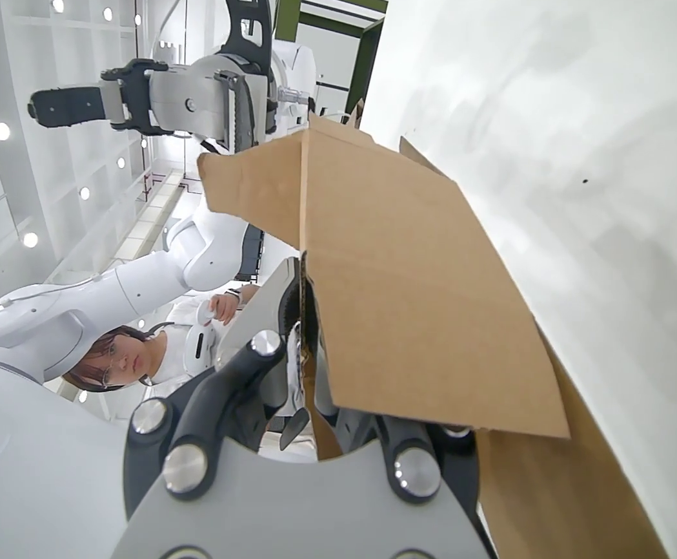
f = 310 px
Input: farther from camera: the spot at [17, 496] or the spot at [101, 47]?
[A] the spot at [101, 47] [B] the spot at [17, 496]
Output: A
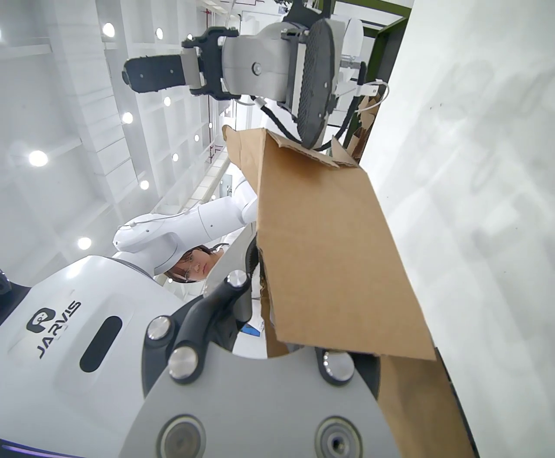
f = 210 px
Input: farther from camera: the spot at [469, 291] or the spot at [403, 47]?
[A] the spot at [403, 47] [B] the spot at [469, 291]
Output: A
